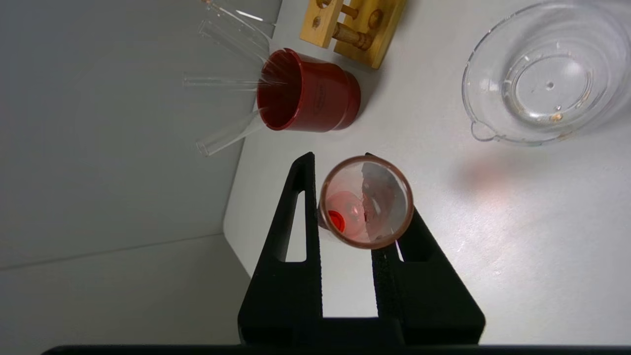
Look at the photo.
Edge to edge, the red cup spans 7 cm.
The maximum extent of the red cup is roughly 11 cm.
The red cup sits 31 cm from the camera.
